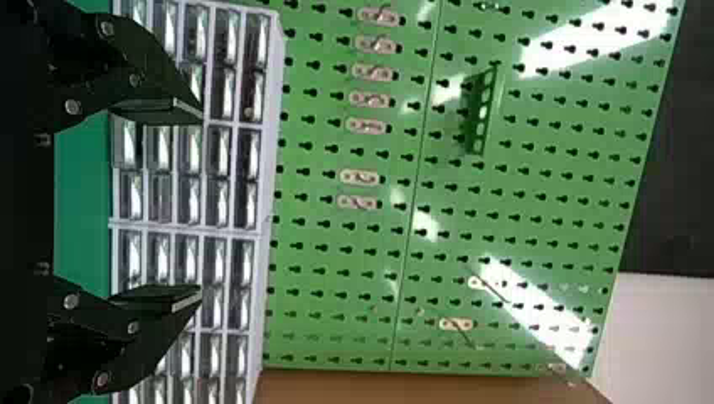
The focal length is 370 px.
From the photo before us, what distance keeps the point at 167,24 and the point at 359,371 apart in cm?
85.0

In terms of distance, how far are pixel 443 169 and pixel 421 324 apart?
381 mm

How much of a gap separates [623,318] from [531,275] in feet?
1.464

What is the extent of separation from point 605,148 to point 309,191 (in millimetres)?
695

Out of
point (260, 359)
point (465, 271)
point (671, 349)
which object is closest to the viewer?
point (260, 359)

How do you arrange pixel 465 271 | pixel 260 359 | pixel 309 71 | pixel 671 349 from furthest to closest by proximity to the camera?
pixel 671 349
pixel 465 271
pixel 260 359
pixel 309 71

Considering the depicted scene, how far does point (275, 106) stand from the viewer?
27.38 inches

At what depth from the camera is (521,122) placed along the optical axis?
814 mm

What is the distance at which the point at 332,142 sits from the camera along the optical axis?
2.562 feet

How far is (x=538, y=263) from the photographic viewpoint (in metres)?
0.887

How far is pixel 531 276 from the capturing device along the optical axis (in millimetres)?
892

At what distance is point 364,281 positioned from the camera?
852 millimetres

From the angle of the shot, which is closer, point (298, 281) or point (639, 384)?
point (298, 281)

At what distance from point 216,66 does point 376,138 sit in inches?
13.71

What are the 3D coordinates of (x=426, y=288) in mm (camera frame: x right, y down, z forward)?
(163, 200, 870)

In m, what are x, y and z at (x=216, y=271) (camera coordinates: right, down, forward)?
(-0.246, 0.115, 0.627)

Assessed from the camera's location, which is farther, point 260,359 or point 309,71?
point 260,359

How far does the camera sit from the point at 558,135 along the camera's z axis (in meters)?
0.827

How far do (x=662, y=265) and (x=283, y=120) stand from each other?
1.115 metres

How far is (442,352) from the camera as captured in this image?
0.910 m

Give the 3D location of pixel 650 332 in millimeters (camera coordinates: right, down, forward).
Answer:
(888, 387, 1093)

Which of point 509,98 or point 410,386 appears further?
point 410,386

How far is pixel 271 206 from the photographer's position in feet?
2.514
